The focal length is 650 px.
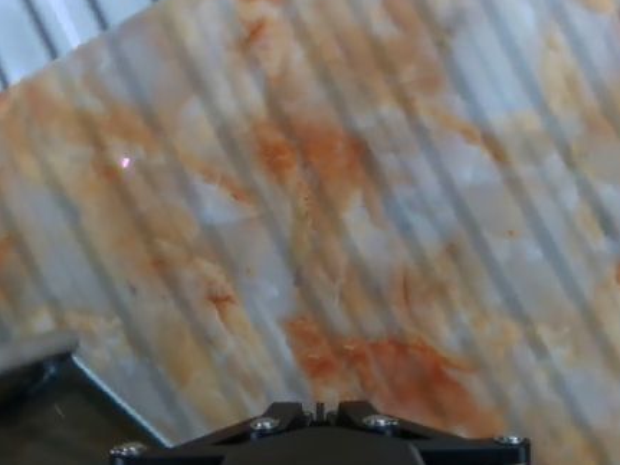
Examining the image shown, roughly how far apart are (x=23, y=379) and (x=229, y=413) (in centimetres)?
14.7

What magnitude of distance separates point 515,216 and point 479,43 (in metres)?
0.121

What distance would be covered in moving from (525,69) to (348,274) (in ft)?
0.610

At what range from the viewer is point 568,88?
44.5 centimetres

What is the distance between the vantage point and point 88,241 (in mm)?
460

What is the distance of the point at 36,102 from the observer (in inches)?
18.28

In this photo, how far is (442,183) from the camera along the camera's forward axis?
0.449 meters

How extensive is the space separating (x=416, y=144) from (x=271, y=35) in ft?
0.415

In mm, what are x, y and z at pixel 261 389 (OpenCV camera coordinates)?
(-34, 110, 453)

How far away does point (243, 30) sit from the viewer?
458 millimetres

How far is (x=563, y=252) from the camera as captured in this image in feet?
1.454

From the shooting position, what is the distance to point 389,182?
45.1 cm

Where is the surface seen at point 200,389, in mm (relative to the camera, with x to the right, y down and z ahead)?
(-76, 110, 454)

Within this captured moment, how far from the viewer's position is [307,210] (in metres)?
0.454

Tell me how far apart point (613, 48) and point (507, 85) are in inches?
3.01

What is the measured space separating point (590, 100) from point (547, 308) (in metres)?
0.146

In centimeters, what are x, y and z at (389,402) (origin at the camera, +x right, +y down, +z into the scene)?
(5.5, 11.8, 44.8)

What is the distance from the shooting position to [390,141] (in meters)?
0.451
